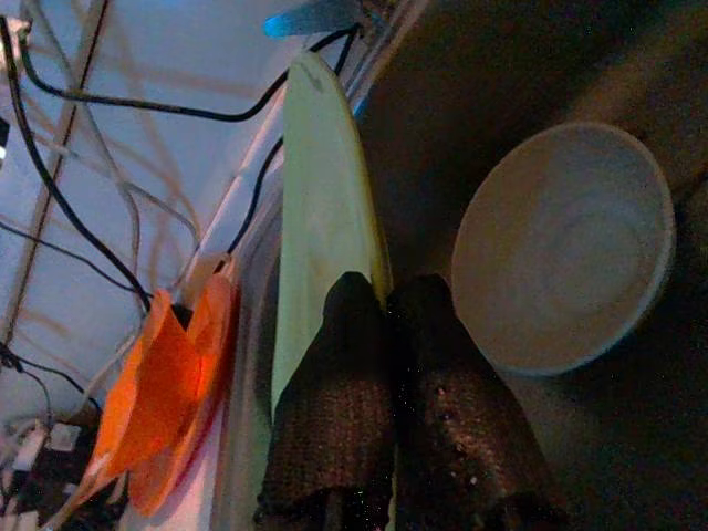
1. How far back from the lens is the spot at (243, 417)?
around 12.5 in
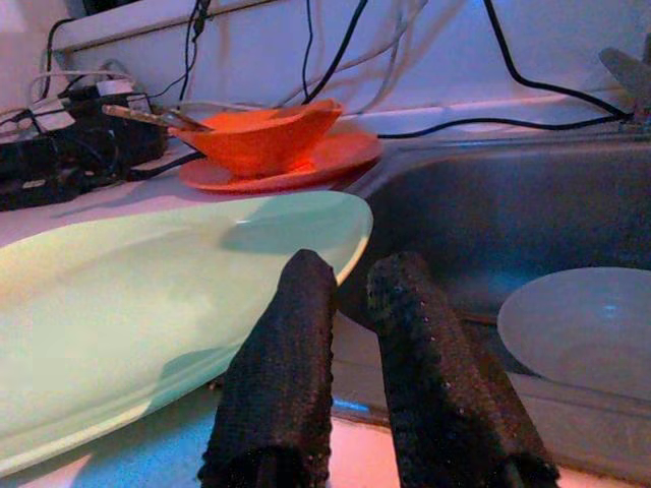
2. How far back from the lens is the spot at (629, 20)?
around 16.3 in
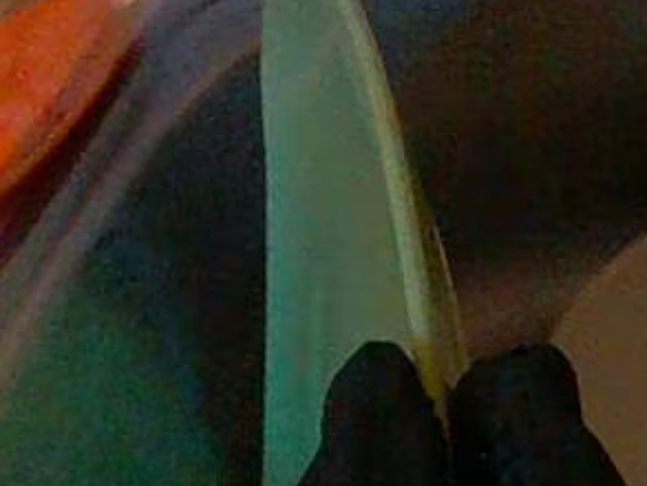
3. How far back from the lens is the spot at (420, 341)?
around 3.8 in
